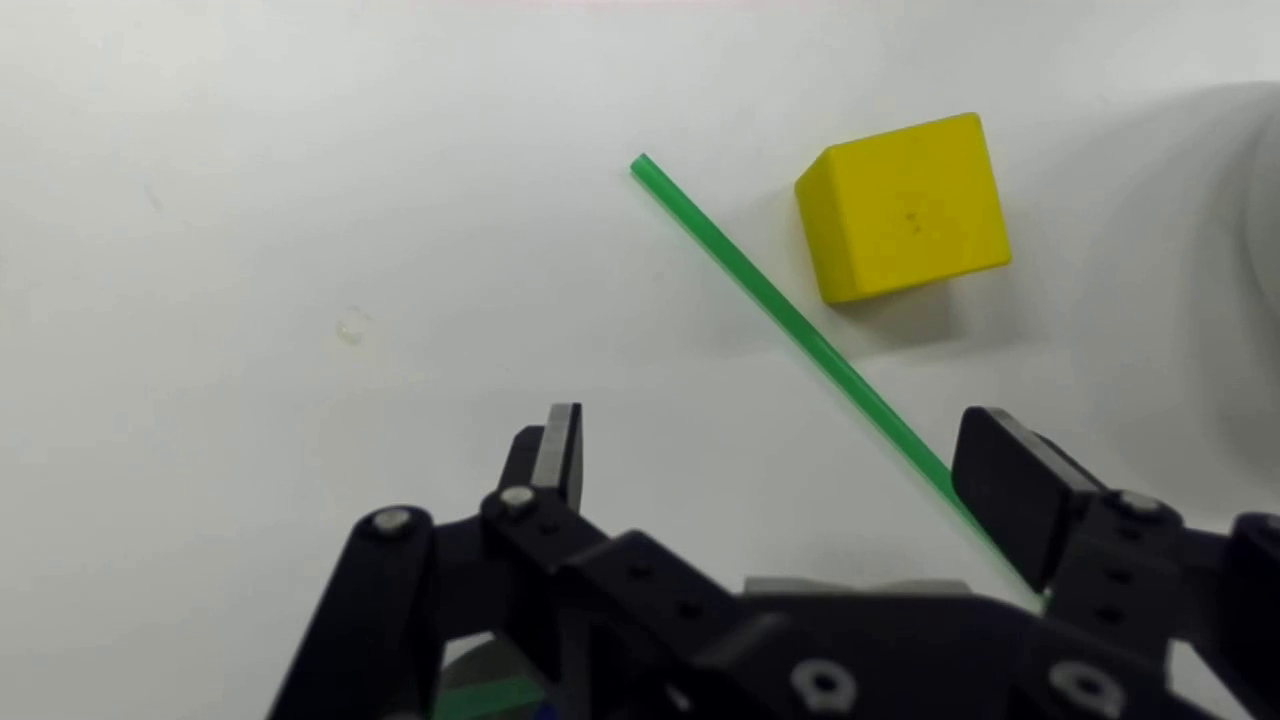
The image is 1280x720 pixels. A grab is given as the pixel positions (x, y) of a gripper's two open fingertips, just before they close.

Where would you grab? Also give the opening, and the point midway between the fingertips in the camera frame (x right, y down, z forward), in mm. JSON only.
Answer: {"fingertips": [[858, 128], [913, 312]], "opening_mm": 68, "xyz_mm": [86, -51, 261]}

